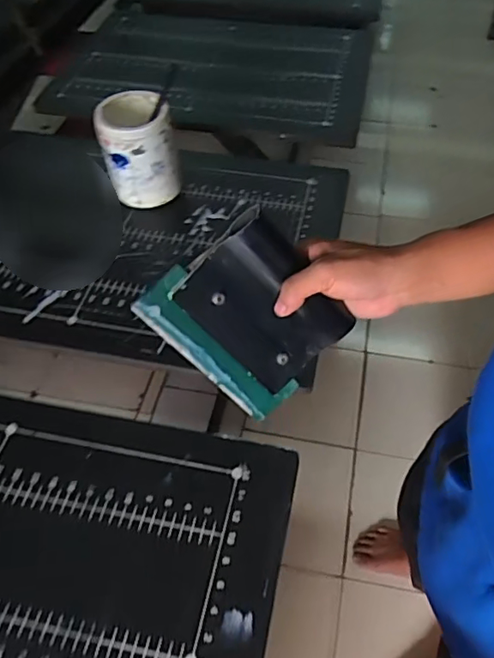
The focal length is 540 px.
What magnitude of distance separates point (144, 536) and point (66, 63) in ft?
3.337

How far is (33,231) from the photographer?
888 millimetres

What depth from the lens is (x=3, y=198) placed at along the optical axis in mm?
841

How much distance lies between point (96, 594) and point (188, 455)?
0.468 ft

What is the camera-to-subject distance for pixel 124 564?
0.538 m

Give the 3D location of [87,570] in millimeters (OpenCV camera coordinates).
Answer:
(-145, 217, 537)

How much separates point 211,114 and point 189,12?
1.565 feet

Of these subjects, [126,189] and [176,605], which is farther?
[126,189]

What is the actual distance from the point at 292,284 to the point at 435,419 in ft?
4.062

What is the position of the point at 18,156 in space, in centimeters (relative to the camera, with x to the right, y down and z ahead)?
(-35.0, -26.7, 83.4)

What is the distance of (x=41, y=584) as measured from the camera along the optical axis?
534 millimetres

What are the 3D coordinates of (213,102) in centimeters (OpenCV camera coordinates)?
(-6.4, -42.4, 98.0)

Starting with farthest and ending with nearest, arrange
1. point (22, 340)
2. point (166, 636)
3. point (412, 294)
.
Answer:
point (22, 340), point (166, 636), point (412, 294)

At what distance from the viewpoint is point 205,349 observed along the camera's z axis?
47.3 cm

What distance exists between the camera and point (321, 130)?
3.060 ft

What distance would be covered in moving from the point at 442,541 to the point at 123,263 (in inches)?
20.21

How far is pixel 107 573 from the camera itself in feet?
1.750

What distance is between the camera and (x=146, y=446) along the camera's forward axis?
1.976 feet

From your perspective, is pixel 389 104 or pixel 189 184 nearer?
pixel 189 184

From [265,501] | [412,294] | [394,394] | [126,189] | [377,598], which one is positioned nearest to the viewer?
[412,294]

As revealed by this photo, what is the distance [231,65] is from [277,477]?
82.2cm

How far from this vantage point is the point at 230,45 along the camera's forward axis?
109.3 centimetres

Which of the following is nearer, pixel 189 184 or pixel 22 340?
pixel 22 340
